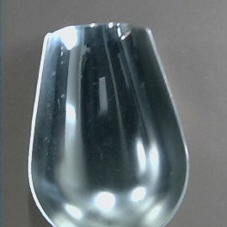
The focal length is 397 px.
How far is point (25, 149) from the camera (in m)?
0.284
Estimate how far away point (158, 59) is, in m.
0.285
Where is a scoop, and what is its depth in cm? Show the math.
Position in the image: (109, 150)
Opposite edges: (28, 177), (187, 177)
Size in pixels = 187 − 28 = 159 px
Actual size ≈ 11.0 cm
Depth = focal length × actual size ÷ size in pixels = 397 × 11.0 ÷ 159 = 27.5 cm
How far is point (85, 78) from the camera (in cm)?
27.1
